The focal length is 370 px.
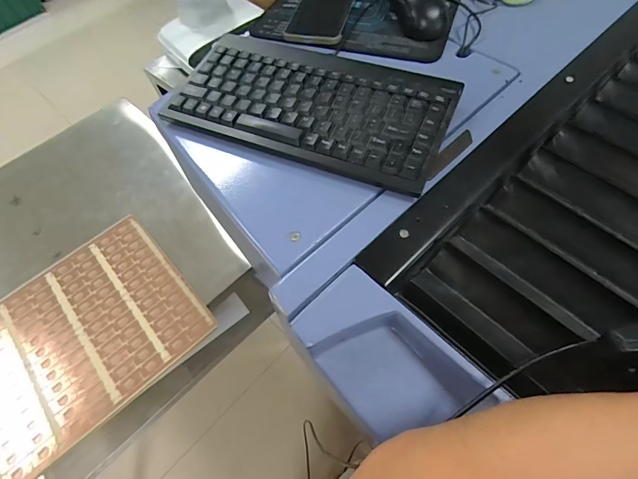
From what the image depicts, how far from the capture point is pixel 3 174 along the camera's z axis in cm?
71.9

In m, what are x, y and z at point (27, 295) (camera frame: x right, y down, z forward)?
(-0.502, 0.096, 0.636)

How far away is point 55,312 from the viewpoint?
62.1 centimetres

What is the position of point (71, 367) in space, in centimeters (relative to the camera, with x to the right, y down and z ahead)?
(-38.9, 20.2, 58.0)

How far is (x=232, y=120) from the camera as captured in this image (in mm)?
385

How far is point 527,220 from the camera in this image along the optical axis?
13.24 inches

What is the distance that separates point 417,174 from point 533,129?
0.146 metres

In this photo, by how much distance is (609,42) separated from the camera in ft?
1.395

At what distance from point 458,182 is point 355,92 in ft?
0.467

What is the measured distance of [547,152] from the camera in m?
0.362

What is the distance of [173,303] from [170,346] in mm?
72

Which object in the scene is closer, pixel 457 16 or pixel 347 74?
pixel 347 74

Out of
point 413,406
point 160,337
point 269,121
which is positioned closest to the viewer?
point 413,406

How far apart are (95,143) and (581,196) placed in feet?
2.897

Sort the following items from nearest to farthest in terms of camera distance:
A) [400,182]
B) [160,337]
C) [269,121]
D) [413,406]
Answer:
[413,406] → [400,182] → [269,121] → [160,337]

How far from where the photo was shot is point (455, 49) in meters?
0.448

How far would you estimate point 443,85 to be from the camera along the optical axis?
0.380 meters

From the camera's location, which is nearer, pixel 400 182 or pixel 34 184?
pixel 400 182

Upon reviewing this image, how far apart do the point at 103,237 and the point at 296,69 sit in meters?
0.502

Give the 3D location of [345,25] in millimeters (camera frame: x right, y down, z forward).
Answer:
(34, -279, 480)

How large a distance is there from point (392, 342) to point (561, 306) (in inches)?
5.51

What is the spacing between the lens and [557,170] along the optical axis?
35.1 cm

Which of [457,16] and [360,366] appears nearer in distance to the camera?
[360,366]
